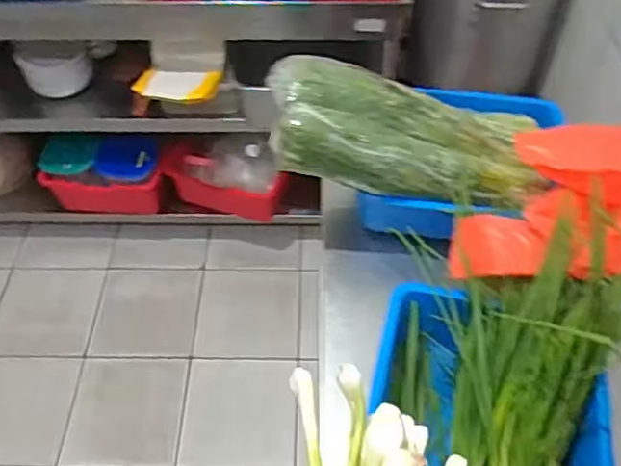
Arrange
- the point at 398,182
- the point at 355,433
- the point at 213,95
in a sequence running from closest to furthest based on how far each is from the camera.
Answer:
the point at 355,433 < the point at 398,182 < the point at 213,95

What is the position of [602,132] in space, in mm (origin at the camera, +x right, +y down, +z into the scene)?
(376, -130, 778)

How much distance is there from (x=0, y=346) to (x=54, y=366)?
22.5 centimetres

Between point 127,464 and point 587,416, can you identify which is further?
point 127,464

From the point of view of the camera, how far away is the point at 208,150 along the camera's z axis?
170.7cm

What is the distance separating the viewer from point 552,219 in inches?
26.70

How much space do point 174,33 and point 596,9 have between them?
0.98m

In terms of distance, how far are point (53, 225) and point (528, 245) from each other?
1.64 meters

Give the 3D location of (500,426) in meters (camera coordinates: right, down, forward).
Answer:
(0.194, 0.198, 0.618)

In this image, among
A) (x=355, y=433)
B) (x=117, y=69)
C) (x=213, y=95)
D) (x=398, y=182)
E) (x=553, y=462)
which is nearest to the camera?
(x=355, y=433)

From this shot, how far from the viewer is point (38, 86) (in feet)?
5.24

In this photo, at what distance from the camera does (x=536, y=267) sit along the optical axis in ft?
2.17

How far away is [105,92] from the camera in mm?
1625

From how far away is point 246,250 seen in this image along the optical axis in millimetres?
1840

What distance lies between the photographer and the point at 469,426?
2.107 feet

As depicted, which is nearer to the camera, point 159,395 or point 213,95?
point 213,95

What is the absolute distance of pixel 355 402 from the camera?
326mm

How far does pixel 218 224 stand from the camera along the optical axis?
1836mm

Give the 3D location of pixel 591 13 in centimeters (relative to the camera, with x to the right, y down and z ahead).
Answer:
(62.5, -48.7, 134.1)

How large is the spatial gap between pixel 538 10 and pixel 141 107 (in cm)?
103.4

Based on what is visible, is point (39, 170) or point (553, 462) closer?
point (553, 462)

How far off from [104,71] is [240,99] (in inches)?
16.31

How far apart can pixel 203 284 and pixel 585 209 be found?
130.2 centimetres
